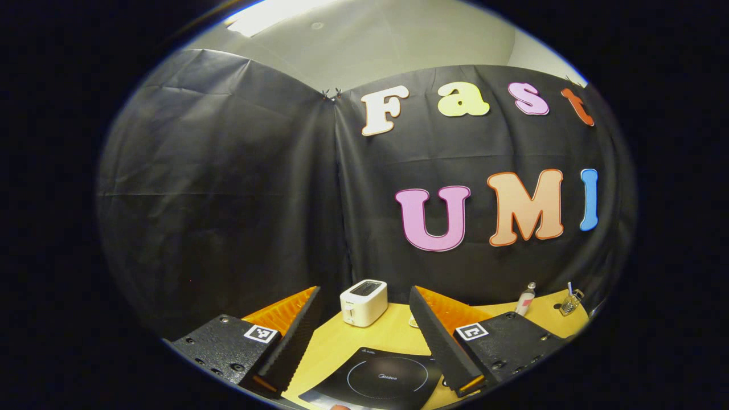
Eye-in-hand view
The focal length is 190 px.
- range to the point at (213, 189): 41.8 cm
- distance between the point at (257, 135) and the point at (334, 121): 57.0 cm
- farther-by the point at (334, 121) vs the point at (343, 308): 42.5 cm
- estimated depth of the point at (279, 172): 64.3 cm
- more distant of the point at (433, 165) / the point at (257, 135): The point at (433, 165)
